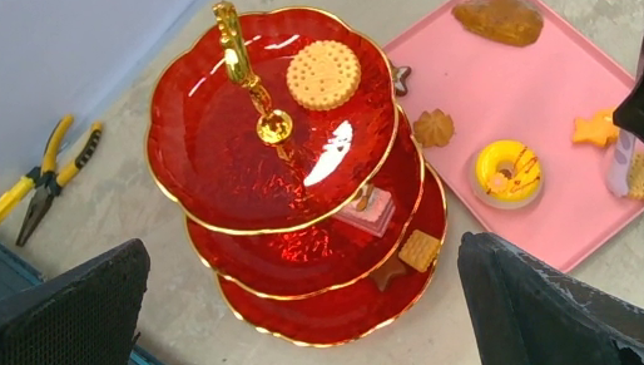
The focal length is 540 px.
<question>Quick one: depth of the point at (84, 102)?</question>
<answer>Around 67.0 centimetres.</answer>
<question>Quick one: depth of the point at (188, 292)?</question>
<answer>Around 56.3 centimetres.</answer>
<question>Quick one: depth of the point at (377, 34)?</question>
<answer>Around 62.6 centimetres.</answer>
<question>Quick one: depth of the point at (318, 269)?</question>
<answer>Around 40.5 centimetres.</answer>
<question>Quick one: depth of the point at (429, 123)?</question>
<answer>Around 56.4 centimetres.</answer>
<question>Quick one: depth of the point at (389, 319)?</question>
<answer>Around 47.8 centimetres.</answer>
